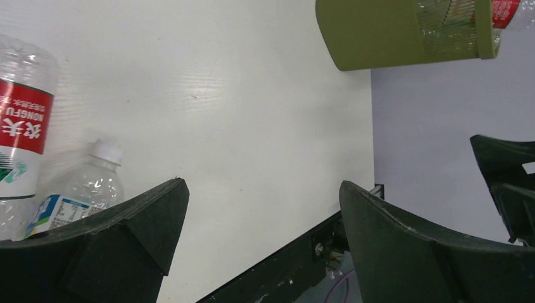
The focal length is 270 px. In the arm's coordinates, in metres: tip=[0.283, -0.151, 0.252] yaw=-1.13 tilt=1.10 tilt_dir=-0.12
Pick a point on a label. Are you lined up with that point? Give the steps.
Label: pixel (24, 101)
Spot straight below the gripper: (116, 163)
Error right in the picture ≈ -0.085 m
Error up in the picture ≈ 0.056 m
Picture right, in the arm's axes = (cos(yaw), sin(yaw)) = (cos(-1.13), sin(-1.13)) = (0.427, -0.904)
Picture up, in the arm's axes = (-sin(yaw), cos(yaw)) = (0.904, 0.427)
Move = error right × picture right + error up × picture up = -0.085 × (0.427, -0.904) + 0.056 × (0.904, 0.427) = (0.014, 0.101) m
Goal = tip + move = (0.283, -0.151) + (0.014, 0.101) = (0.297, -0.050) m
Distance to move = √(0.014² + 0.101²) = 0.102 m
Lined up (within 0.02 m)? 0.102 ≥ 0.02, so no
